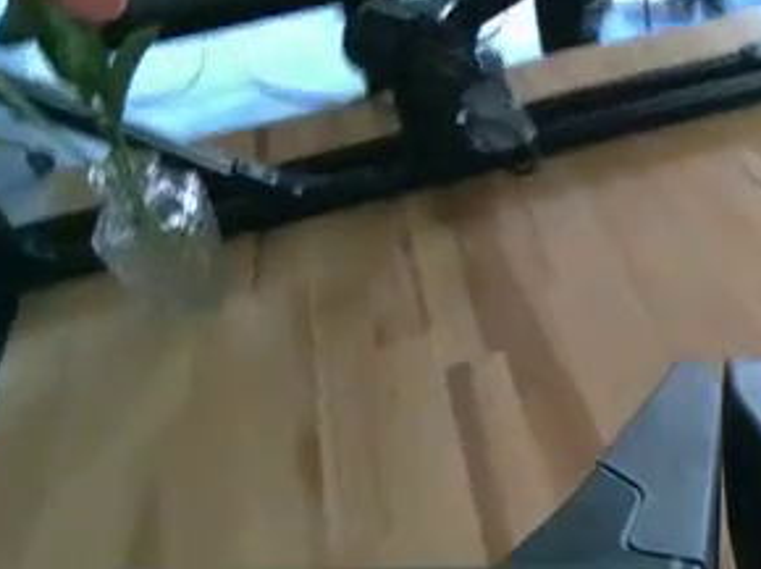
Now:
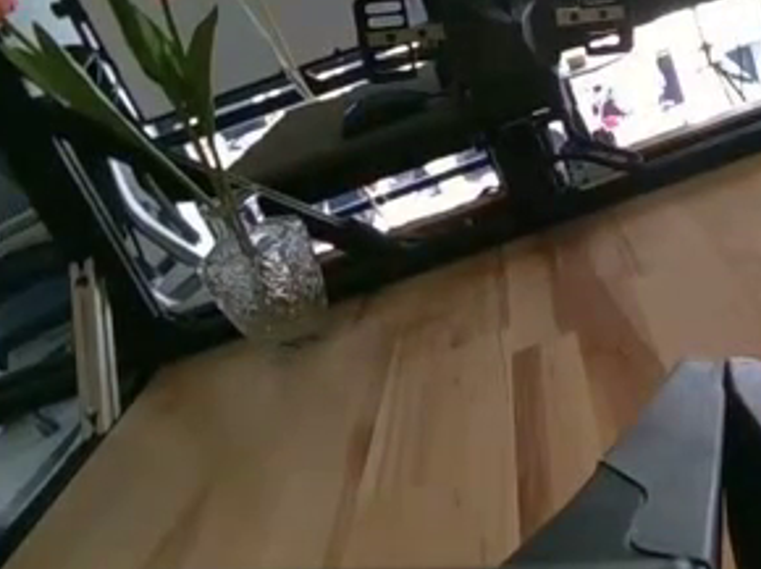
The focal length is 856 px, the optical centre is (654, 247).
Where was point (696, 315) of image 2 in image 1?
[616, 358]
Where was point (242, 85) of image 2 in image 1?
out of view
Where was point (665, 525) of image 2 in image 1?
on the gripper
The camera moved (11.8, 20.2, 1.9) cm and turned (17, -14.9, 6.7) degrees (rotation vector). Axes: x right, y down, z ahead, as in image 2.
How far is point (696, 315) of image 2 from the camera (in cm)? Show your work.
In image 1: (616, 358)
Lens distortion: small
Without the rotation = (616, 358) rotated by (-17, 14.9, -6.7) degrees = (881, 633)
Shift in y = 633 - 315 = 318 px
Pixels from centre = 633 - 247 = 386 px
Depth = (focal length · move down - pixels from centre · move ahead) / shift = (856 · 20.2 - 386 · 1.9) / 318 = (17291.2 - 733.4) / 318 = 16557.8 / 318 = 52.1 cm
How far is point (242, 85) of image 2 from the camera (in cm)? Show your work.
In image 1: out of view, so can't triangulate
Depth by eye ≈ 311.1 cm
